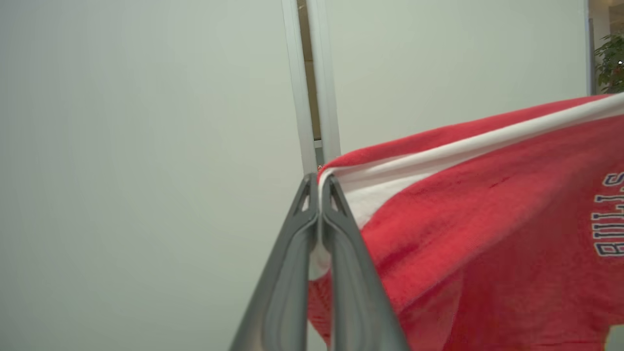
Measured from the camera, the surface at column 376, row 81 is 485 mm away.
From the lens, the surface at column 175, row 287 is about 447 mm away.
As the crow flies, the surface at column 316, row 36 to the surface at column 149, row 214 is 444 mm.
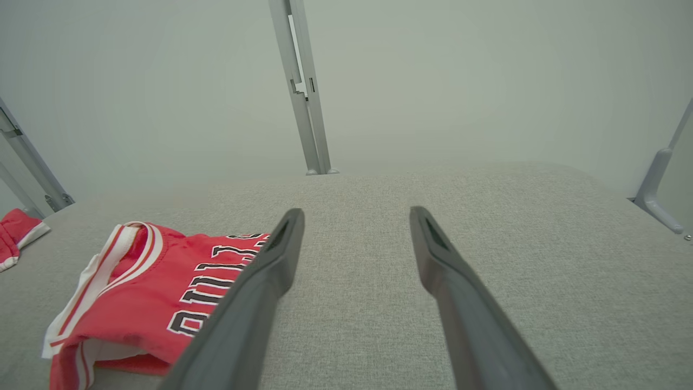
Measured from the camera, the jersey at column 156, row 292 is 230 mm away.
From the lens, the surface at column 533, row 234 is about 301 mm away.
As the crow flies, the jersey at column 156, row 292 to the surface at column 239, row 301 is 223 mm.
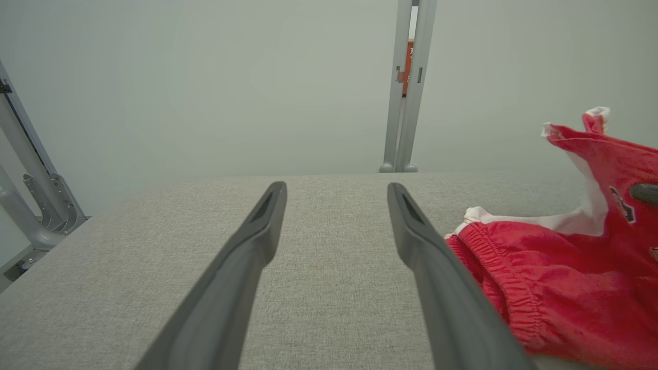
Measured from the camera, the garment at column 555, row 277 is 164 mm away.
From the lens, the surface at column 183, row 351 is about 47 mm away.
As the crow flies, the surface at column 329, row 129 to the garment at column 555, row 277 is 572 mm.
